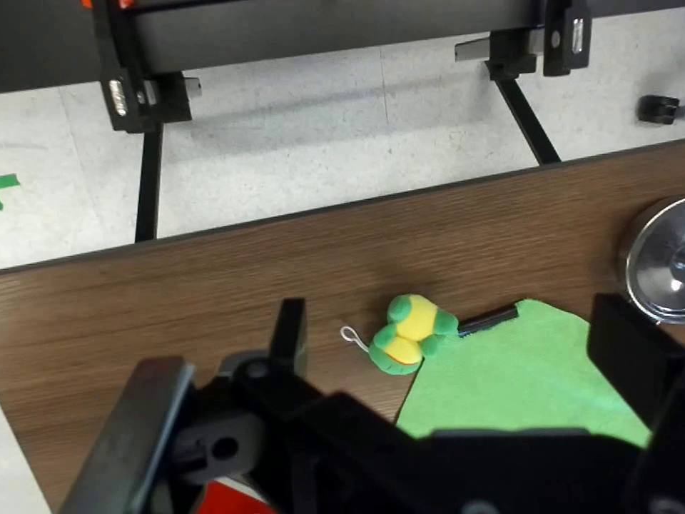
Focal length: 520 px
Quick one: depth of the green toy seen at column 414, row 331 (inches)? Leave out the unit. 15.4
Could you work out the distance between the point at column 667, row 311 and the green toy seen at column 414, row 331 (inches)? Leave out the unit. 7.9
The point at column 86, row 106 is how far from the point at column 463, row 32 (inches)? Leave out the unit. 33.4
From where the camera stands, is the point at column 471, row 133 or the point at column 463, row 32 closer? point at column 463, row 32
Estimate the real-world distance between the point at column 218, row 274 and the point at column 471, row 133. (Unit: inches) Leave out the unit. 32.9
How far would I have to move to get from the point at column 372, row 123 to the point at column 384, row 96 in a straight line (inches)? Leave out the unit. 2.3
